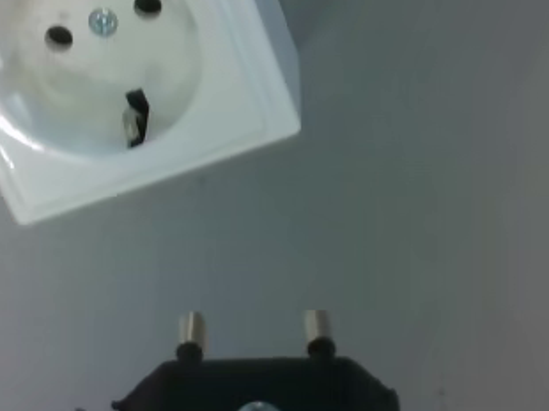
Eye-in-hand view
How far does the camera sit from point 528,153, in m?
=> About 0.260 metres
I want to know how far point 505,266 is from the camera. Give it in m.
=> About 0.275 metres
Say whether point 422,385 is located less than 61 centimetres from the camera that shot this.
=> Yes
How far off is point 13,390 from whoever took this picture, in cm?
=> About 28.7 centimetres
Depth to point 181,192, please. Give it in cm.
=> About 26.1 centimetres
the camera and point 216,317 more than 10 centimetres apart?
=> Yes
